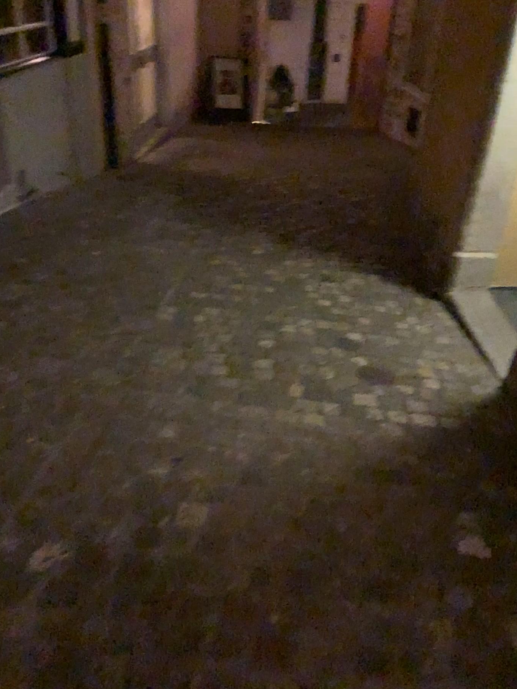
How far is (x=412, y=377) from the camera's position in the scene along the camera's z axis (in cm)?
272

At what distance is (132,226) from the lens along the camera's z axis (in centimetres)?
447

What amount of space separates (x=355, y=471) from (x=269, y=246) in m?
2.56

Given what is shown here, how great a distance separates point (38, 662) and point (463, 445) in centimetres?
158

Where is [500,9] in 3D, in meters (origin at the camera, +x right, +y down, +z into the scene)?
(1.20, -1.66, 2.97)

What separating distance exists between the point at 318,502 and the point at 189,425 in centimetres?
57

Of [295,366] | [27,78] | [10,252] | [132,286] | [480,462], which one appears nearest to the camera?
[480,462]

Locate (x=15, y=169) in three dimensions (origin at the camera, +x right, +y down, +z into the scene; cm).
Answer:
(-180, -130, 447)

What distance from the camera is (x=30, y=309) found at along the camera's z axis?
2962mm

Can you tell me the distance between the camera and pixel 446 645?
56.2 inches

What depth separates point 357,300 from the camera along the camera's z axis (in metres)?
3.53

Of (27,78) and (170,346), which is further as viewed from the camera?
(27,78)

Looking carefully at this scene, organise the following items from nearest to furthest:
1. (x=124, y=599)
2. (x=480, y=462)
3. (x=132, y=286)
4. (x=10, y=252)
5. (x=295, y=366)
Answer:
(x=124, y=599) → (x=480, y=462) → (x=295, y=366) → (x=132, y=286) → (x=10, y=252)

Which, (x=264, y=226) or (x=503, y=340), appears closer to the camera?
(x=503, y=340)

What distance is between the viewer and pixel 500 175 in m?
3.21

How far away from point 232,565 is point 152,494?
37 cm

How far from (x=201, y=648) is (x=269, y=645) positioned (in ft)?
0.51

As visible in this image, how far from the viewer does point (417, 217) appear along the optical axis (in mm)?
4072

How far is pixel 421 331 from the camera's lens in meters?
3.21

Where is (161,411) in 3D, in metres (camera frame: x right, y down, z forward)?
(-0.36, 0.25, 2.28)

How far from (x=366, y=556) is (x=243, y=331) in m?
1.51

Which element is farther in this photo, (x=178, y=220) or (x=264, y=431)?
(x=178, y=220)

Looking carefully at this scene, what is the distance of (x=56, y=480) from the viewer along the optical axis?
6.23ft
